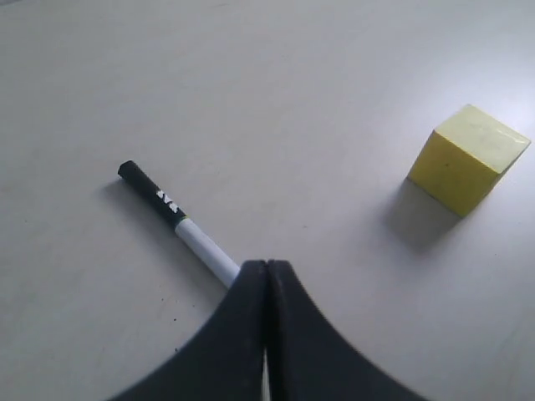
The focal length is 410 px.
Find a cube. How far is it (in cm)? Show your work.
Position in the image: (469, 152)
Edge pixels: (433, 131), (497, 181)
Apparent size = sqrt((497 - 433)**2 + (181 - 131)**2) = 81 px
Actual size ~ 5.9 cm
Distance = focal length * actual size / apparent size = 410 * 5.9 / 81 = 29.9 cm
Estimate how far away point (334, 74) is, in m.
0.470
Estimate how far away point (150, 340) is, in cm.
26.5
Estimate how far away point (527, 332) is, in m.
0.290
